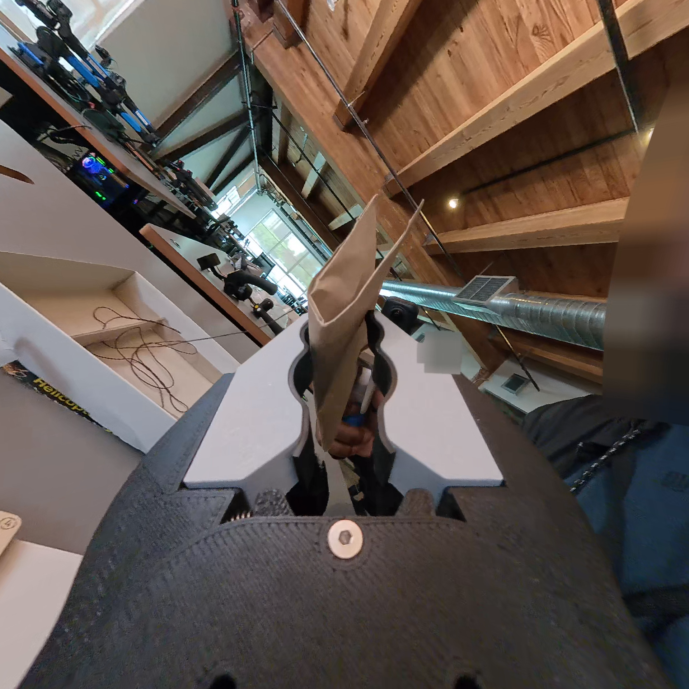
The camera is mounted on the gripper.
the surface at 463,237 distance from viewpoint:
416.3 centimeters
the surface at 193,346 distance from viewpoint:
35.9 centimeters
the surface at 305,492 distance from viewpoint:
26.1 centimeters
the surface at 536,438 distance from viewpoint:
39.7 centimeters
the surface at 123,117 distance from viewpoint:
185.8 centimeters
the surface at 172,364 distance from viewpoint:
31.4 centimeters
